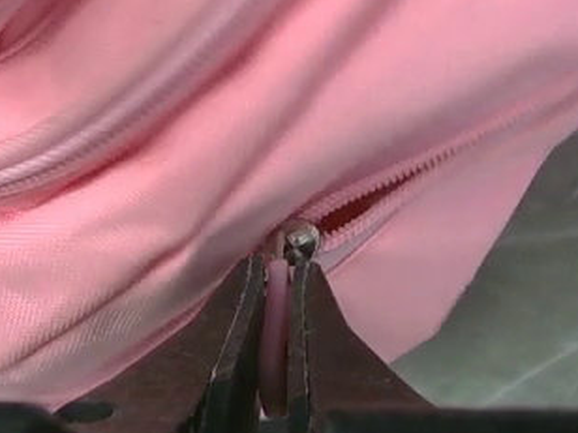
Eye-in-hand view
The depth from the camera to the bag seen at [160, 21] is 0.120 m.
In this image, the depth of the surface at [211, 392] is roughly 0.083 m.
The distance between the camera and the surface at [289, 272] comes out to 0.136 m.
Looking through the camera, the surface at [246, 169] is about 0.129 m away.
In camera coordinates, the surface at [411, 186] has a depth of 0.136 m.
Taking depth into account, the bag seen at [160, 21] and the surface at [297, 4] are 0.023 m apart.
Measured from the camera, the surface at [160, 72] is 0.122 m away.
